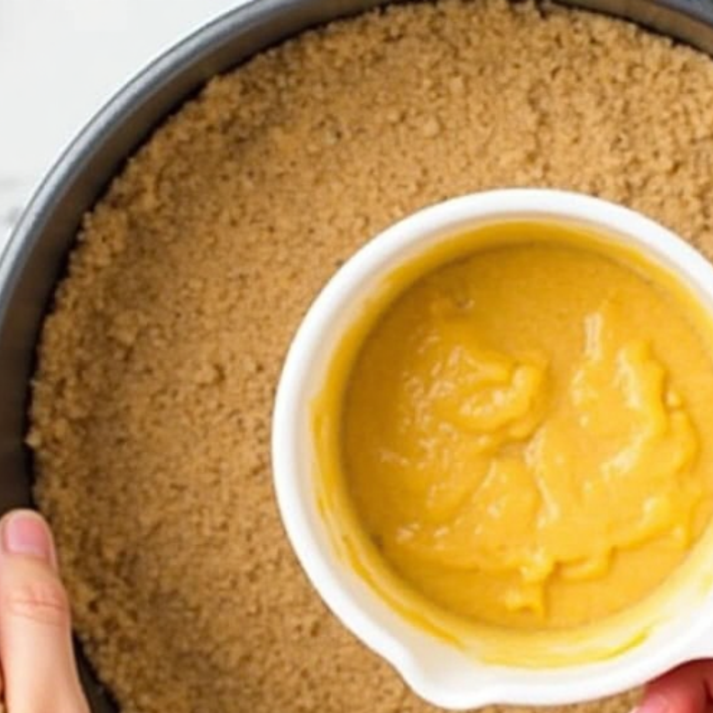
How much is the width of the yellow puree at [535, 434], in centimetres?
8 centimetres
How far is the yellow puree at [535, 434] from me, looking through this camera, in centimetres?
64 centimetres
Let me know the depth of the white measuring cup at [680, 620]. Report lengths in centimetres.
65 centimetres
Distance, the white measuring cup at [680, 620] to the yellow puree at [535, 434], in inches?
2 inches
